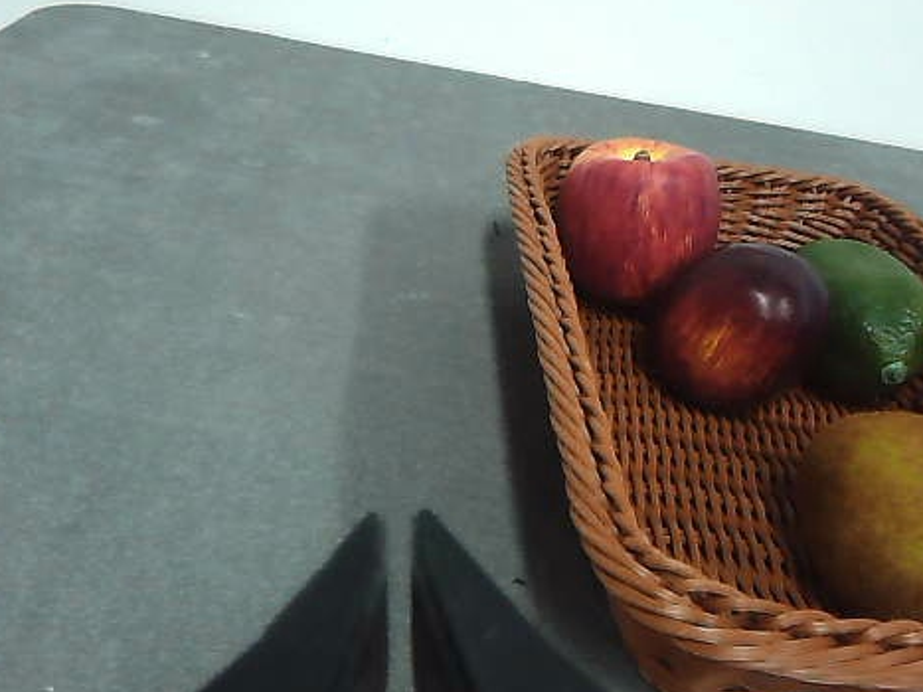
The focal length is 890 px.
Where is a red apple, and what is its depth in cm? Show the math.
Pixel: (637, 216)
Opposite edges: (639, 139), (639, 303)
Size in pixels = 303 - 139 = 164 px
Real size ≈ 7.1 cm
Depth = focal length * real size / size in pixels = 890 * 7.1 / 164 = 38.5 cm
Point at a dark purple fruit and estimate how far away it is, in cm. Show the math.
Pixel: (736, 319)
Opposite edges: (704, 255), (769, 395)
Size in pixels = sqrt((769 - 704)^2 + (395 - 255)^2) = 154 px
Real size ≈ 5.7 cm
Depth = focal length * real size / size in pixels = 890 * 5.7 / 154 = 32.9 cm
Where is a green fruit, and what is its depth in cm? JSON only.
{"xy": [874, 311], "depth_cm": 34.3}
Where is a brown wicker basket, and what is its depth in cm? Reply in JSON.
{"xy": [682, 611], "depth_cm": 19.6}
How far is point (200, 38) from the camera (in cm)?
66.8
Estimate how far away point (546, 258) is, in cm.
33.0
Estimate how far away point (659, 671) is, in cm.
23.5
